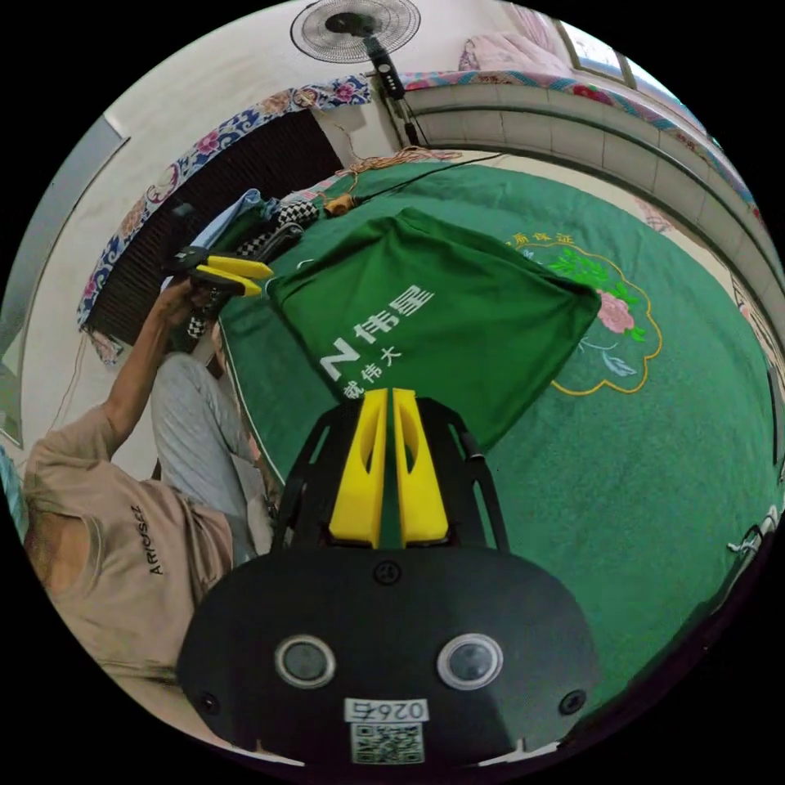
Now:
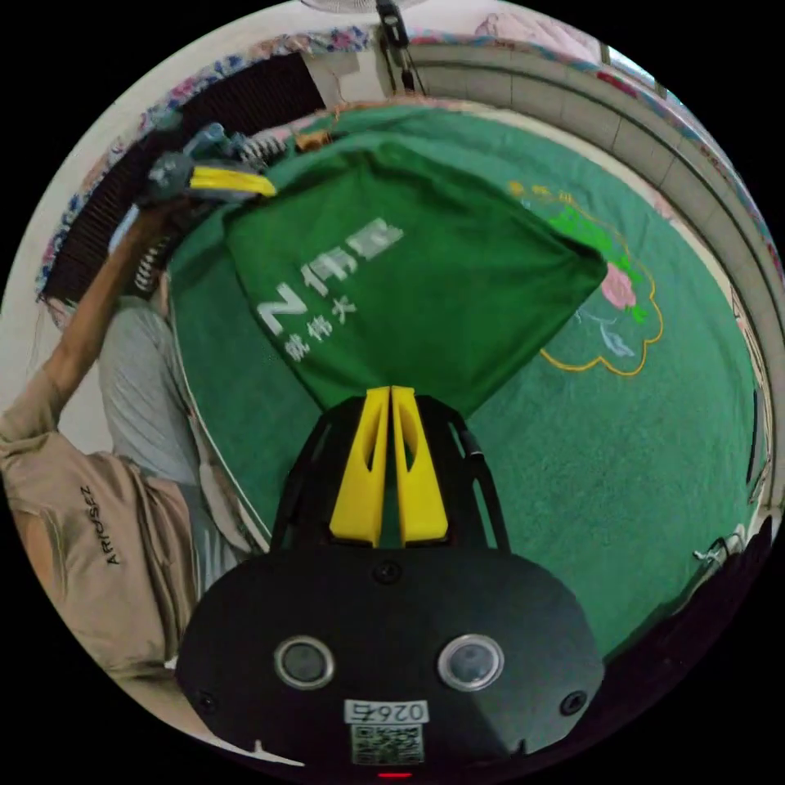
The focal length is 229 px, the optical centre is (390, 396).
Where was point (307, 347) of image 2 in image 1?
[362, 390]
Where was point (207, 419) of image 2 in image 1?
[273, 456]
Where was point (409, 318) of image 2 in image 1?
[444, 366]
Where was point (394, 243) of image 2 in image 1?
[426, 302]
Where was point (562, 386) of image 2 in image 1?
[573, 409]
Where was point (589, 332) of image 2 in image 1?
[592, 359]
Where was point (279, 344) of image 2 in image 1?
[339, 390]
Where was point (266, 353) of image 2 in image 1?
[326, 398]
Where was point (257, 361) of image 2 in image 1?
[317, 405]
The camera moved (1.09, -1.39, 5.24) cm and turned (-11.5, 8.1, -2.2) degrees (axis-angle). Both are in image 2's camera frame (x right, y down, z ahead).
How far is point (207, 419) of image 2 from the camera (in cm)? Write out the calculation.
Same point in image 1: (273, 456)
Lens distortion: too large to triangulate
Estimated depth ≈ 24.6 cm
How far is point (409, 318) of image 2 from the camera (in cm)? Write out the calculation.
Same point in image 1: (444, 366)
Lens distortion: small
Corrected for the turn = (444, 366) rotated by (11.5, -8.1, 2.2) degrees = (414, 320)
Shift in x = 414 - 409 = 5 px, too small to triangulate
Estimated depth ≈ 21.1 cm
